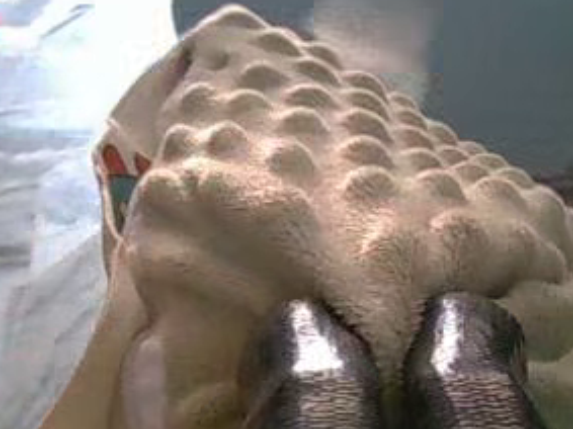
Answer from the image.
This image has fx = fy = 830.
Say which is more distant from the camera: the spot at pixel column 35, row 183 or the spot at pixel column 239, row 100. Answer: spot at pixel column 35, row 183
Compute the depth difference, the spot at pixel column 57, row 328 minus the spot at pixel column 403, row 288. (Unit: cm) Round it. Leave out the unit. Answer: 111
Quick one: the spot at pixel column 387, row 215 nearer the lens than the spot at pixel column 5, row 393? (yes/no) Answer: Yes.
what depth is the spot at pixel column 567, row 312 at
(Unit: cm) Round it. Leave out the unit. Answer: 12
Estimate the distance that separates the spot at pixel column 567, row 312 and the spot at pixel column 57, row 328. (Unit: cm) Round it. Leave out the unit. Answer: 116
